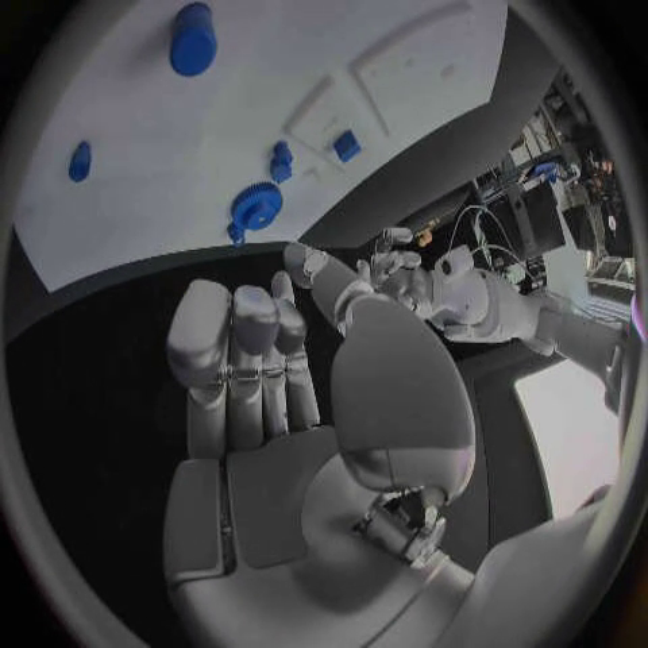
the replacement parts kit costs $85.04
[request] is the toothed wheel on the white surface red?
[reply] no, the toothed wheel is blue.
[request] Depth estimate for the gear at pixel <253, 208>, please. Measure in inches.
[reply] 6.8 inches.
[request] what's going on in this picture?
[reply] a grey robot hand is seen up close through a round fisheye view, with a few blue parts on a white surface and another robot hand and some cluttered equipment off to the right.
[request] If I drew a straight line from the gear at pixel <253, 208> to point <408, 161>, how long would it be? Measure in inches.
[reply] Estimated: 10.2 inches.
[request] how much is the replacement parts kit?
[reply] $85.04
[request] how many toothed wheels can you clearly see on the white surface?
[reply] there's one.
